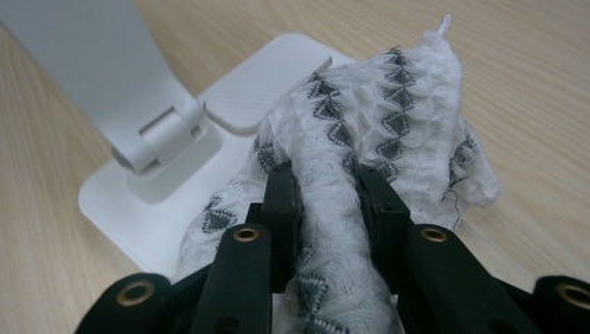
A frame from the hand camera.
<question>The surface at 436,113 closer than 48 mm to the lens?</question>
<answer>No.</answer>
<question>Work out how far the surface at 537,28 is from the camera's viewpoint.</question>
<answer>257 mm.</answer>
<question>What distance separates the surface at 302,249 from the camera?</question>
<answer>77 mm.</answer>
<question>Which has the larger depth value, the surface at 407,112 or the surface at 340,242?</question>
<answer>The surface at 407,112.</answer>
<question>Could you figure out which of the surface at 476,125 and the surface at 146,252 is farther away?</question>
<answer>The surface at 476,125.</answer>
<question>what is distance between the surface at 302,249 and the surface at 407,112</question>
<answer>61 mm.</answer>
